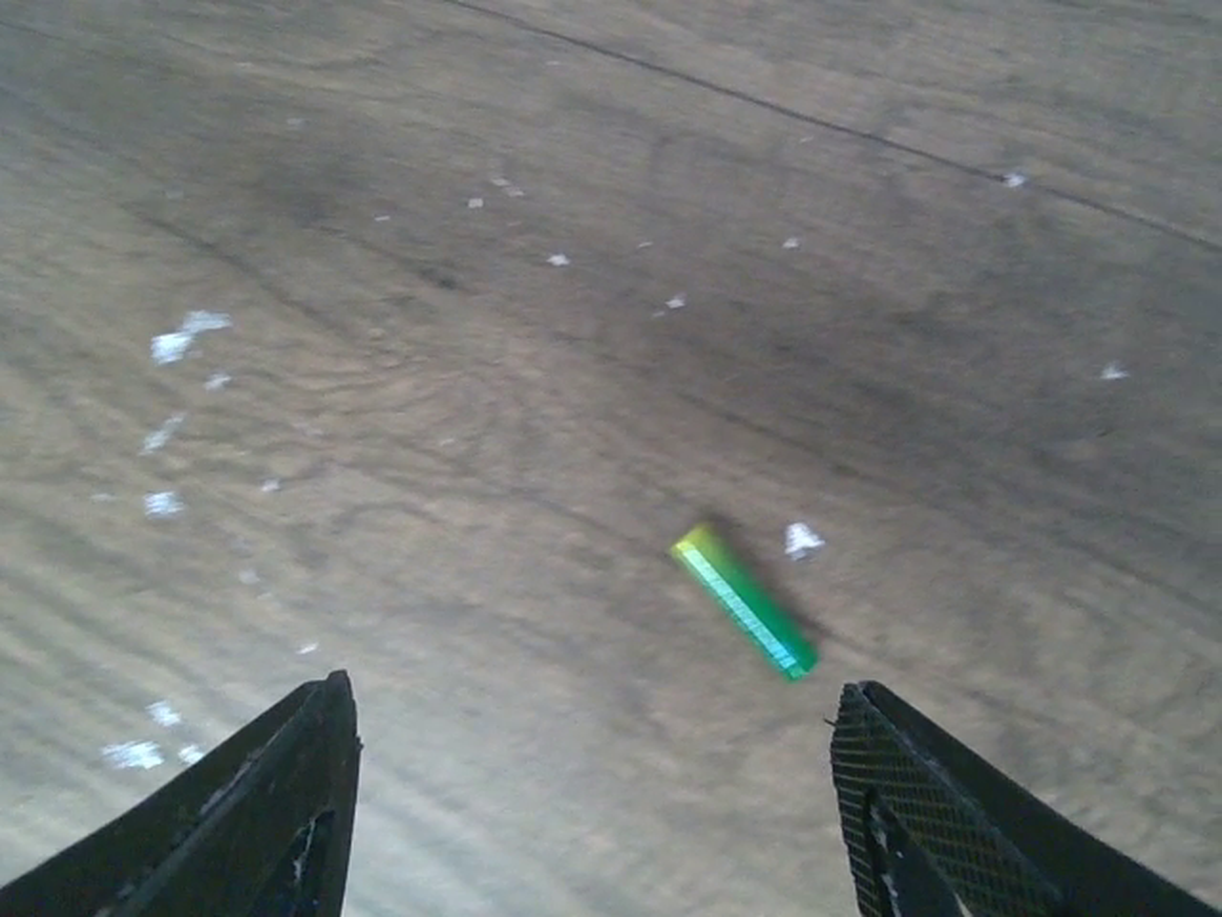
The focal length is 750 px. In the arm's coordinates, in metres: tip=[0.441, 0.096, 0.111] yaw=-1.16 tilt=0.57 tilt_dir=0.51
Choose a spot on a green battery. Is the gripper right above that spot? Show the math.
Green battery: at (701, 553)
Spot straight below the gripper: (641, 642)
Error right in the image ≈ 0.015 m
Error up in the image ≈ 0.022 m
Image right, in the arm's axes = (cos(yaw), sin(yaw)) = (cos(-1.16), sin(-1.16)) = (0.399, -0.917)
Image up, in the arm's axes = (-sin(yaw), cos(yaw)) = (0.917, 0.399)
Move = error right × image right + error up × image up = 0.015 × (0.399, -0.917) + 0.022 × (0.917, 0.399) = (0.026, -0.005) m
New position = tip + move = (0.441, 0.096) + (0.026, -0.005) = (0.467, 0.091) m
Distance to move = √(0.026² + (-0.005)²) = 0.026 m
Lined up (within 0.02 m)? 0.026 ≥ 0.02, so no
